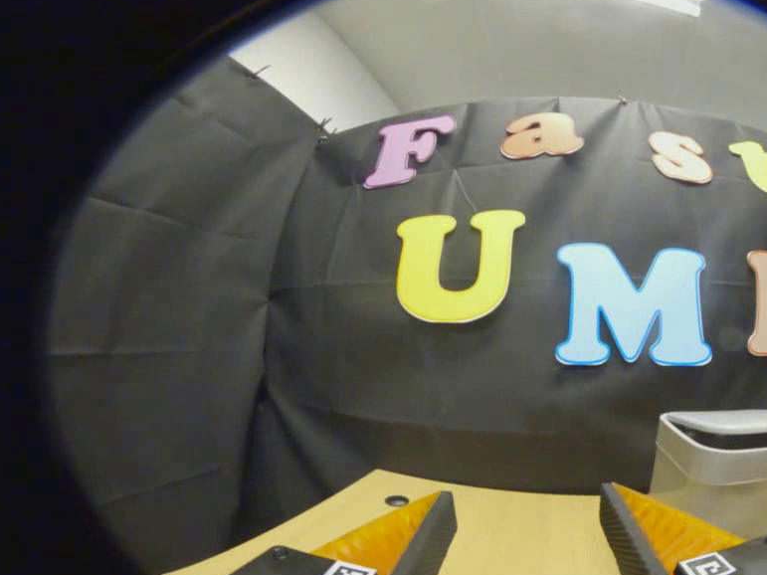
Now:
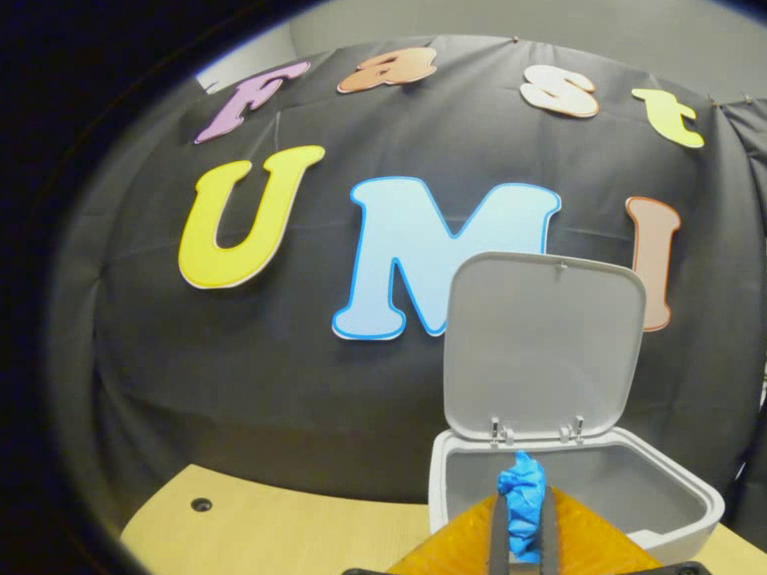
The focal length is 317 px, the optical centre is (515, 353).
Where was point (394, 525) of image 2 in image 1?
[581, 513]
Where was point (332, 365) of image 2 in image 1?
[548, 384]
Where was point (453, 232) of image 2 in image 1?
[636, 287]
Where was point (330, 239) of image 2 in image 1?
[542, 288]
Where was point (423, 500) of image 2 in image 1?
[598, 492]
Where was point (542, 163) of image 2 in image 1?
[685, 228]
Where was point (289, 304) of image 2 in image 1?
[517, 338]
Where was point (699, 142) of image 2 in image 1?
out of view
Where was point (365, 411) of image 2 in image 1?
[575, 417]
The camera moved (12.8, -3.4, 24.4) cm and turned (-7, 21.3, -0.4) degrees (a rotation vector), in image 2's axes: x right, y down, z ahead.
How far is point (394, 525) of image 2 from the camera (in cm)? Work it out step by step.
In image 1: (581, 513)
Lens distortion: too large to triangulate
Estimated depth ≈ 48.6 cm
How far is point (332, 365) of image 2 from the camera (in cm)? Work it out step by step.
In image 1: (548, 384)
Lens distortion: too large to triangulate
Estimated depth ≈ 48.8 cm
